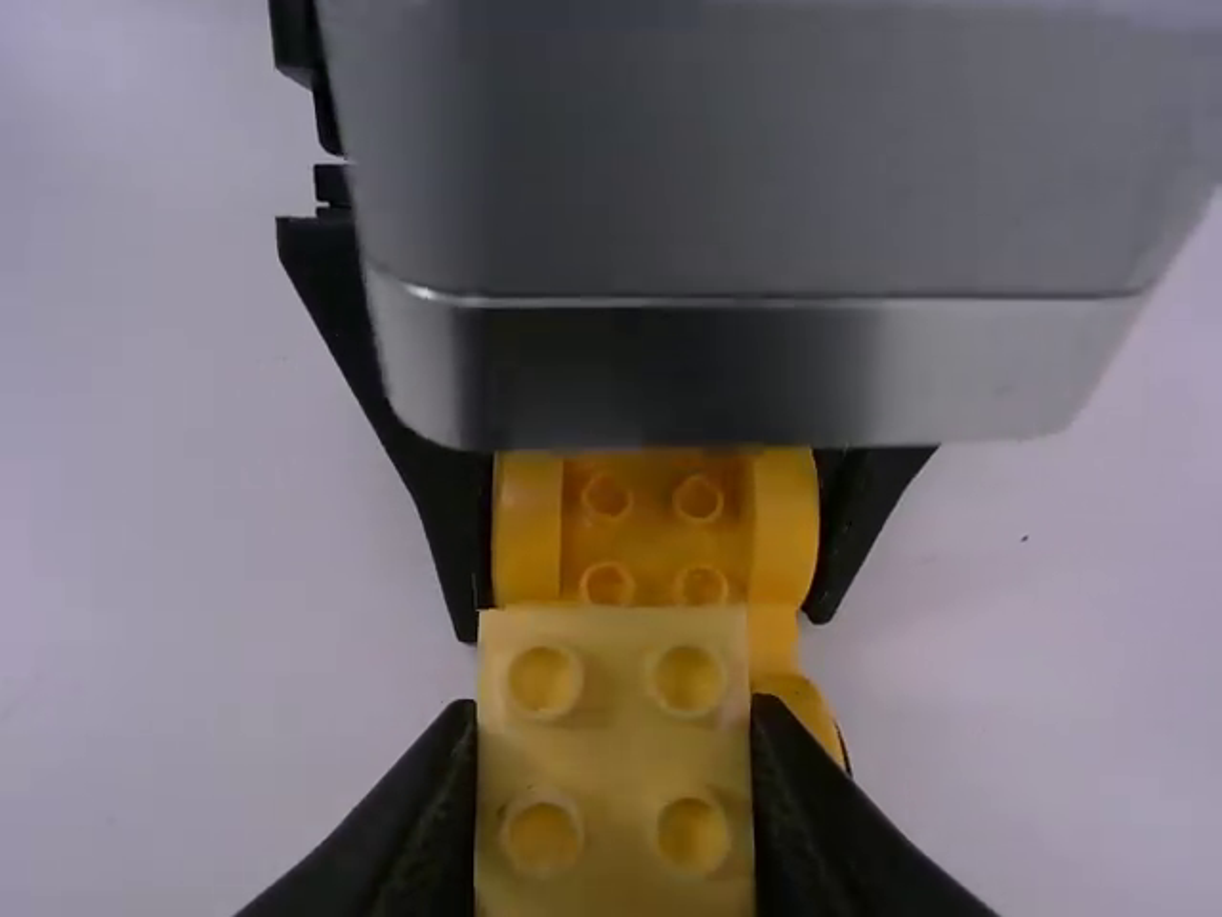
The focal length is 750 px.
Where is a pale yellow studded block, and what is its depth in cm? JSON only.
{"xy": [613, 707], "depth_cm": 9.0}
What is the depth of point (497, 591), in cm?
13.0
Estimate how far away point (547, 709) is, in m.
0.09
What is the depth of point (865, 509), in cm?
12.8
